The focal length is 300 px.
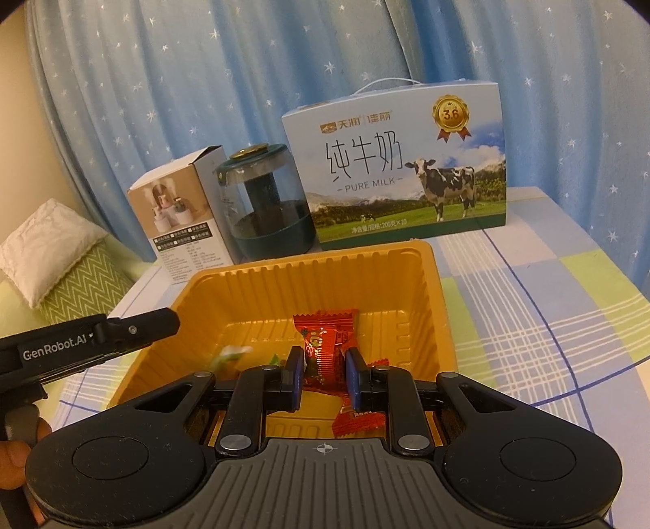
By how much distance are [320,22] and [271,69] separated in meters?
0.153

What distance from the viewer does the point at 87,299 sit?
0.860 meters

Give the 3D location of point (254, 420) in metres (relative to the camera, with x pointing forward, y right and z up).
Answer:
(0.065, -0.017, -0.033)

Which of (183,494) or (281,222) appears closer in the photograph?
(183,494)

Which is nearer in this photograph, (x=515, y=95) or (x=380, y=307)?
(x=380, y=307)

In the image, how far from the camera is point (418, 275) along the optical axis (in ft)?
0.874

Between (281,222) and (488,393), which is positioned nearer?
(488,393)

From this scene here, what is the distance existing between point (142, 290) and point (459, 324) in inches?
20.55

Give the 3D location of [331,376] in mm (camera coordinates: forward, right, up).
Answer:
(131, 3, -42)

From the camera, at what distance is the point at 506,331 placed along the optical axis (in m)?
0.244

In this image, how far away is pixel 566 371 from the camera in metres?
0.190

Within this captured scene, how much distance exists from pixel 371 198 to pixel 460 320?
0.189 metres

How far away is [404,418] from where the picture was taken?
0.067 meters

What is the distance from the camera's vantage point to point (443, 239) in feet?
1.267

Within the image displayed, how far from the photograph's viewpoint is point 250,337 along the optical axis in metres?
0.330

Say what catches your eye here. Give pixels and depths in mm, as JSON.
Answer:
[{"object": "cushion", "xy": [69, 252], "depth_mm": 812}, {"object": "blue milk carton box", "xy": [406, 171], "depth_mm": 349}, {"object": "orange plastic tray", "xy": [252, 285], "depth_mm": 328}, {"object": "dark green humidifier", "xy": [264, 204], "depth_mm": 413}, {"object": "red snack packet", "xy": [325, 346], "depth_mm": 138}, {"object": "white humidifier box", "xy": [179, 216], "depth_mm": 409}]

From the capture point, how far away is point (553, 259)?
29.3 centimetres

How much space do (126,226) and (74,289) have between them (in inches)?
15.68
